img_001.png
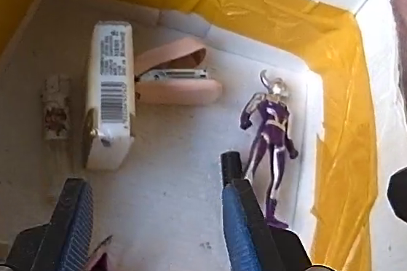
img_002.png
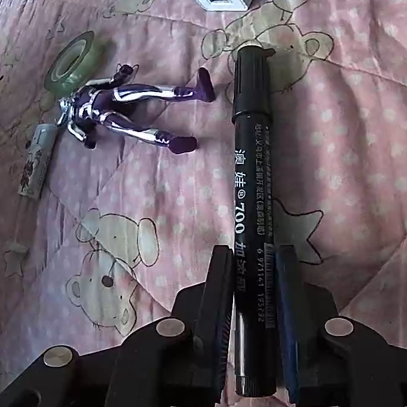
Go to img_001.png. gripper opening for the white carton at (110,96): 3 cm.
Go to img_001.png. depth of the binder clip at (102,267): 24 cm.
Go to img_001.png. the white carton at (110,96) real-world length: 9 cm.
